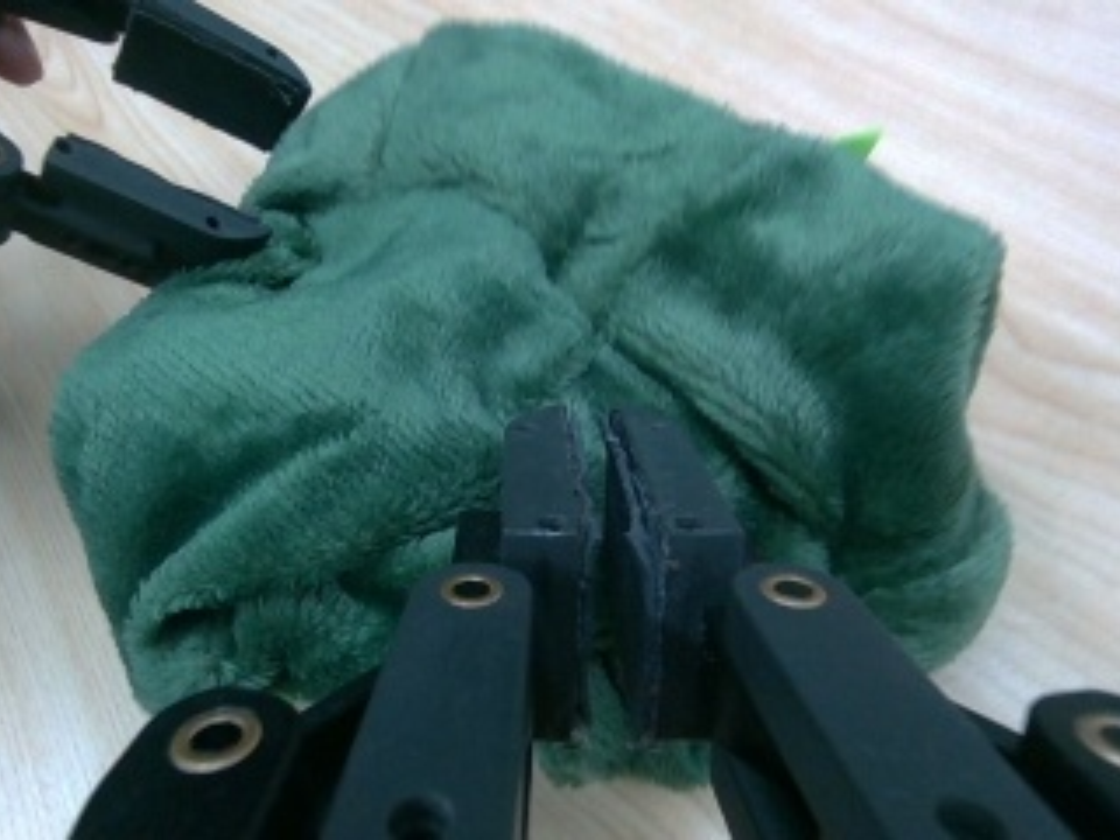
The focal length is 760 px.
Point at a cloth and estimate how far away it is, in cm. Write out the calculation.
Position in the image: (537, 299)
Edge pixels: (63, 380), (993, 330)
Size in the image = sqrt((993 - 63)^2 + (380 - 330)^2) = 931 px
Physical size: about 14.4 cm
Distance = focal length * physical size / size in the image = 760 * 14.4 / 931 = 11.8 cm
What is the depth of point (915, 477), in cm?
11.7
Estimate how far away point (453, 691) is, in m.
0.055
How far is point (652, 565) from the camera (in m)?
0.076
